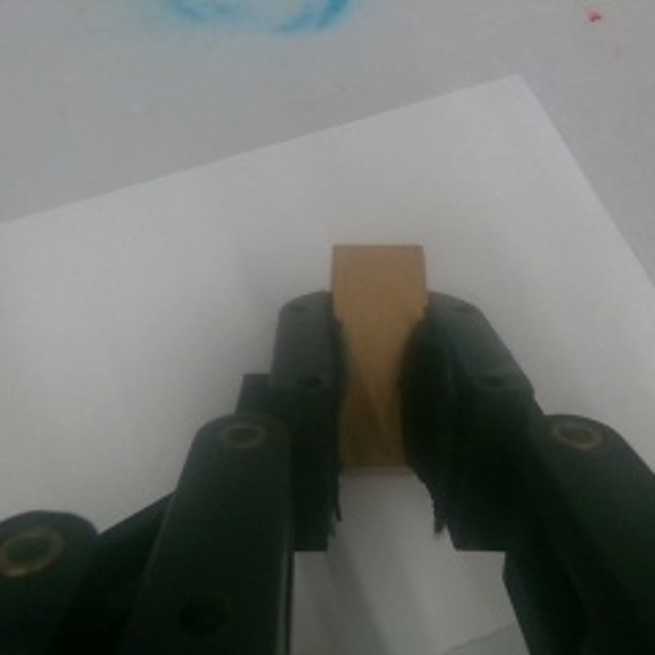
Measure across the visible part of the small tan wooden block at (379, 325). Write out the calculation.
Physical span ≈ 3.6 cm
Opposite edges: (379, 246), (379, 468)
Span in pixels = 468 - 246 = 222 px
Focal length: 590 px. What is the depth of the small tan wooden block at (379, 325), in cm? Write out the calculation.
Distance from the camera = focal length * physical span / span in pixels = 590 * 3.6 / 222 = 9.6 cm
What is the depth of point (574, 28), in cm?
14.5
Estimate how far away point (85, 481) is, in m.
0.103
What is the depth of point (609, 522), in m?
0.059
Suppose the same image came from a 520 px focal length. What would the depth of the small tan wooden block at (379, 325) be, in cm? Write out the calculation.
Distance from the camera = focal length * physical span / span in pixels = 520 * 3.6 / 222 = 8.4 cm
